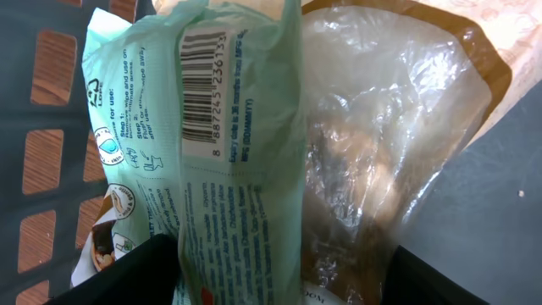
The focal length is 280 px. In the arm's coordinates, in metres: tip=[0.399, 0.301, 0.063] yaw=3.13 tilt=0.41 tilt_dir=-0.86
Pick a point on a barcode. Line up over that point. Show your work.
Barcode: pixel (201, 50)
Going straight down, the gripper lands at: (268, 250)
Error right in the picture ≈ -0.011 m
Error up in the picture ≈ 0.063 m
Picture right, in the arm's axes = (cos(yaw), sin(yaw)) = (cos(3.13), sin(3.13)) = (-1.000, 0.012)
Picture up, in the arm's axes = (-sin(yaw), cos(yaw)) = (-0.012, -1.000)
Move = error right × picture right + error up × picture up = -0.011 × (-1.000, 0.012) + 0.063 × (-0.012, -1.000) = (0.010, -0.063) m
Target = tip + move = (0.399, 0.301) + (0.010, -0.063) = (0.409, 0.238) m
Distance to move = √(0.010² + (-0.063)²) = 0.064 m
Lined up before the move (within 0.02 m)? 0.064 ≥ 0.02, so no
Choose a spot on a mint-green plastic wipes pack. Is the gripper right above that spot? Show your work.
Mint-green plastic wipes pack: pixel (192, 72)
Going straight down, the gripper lands at: (268, 250)
Error right in the picture ≈ -0.014 m
Error up in the picture ≈ 0.057 m
Picture right, in the arm's axes = (cos(yaw), sin(yaw)) = (cos(3.13), sin(3.13)) = (-1.000, 0.012)
Picture up, in the arm's axes = (-sin(yaw), cos(yaw)) = (-0.012, -1.000)
Move = error right × picture right + error up × picture up = -0.014 × (-1.000, 0.012) + 0.057 × (-0.012, -1.000) = (0.013, -0.057) m
Target = tip + move = (0.399, 0.301) + (0.013, -0.057) = (0.412, 0.244) m
Distance to move = √(0.013² + (-0.057)²) = 0.058 m
Lined up (within 0.02 m)? 0.058 ≥ 0.02, so no
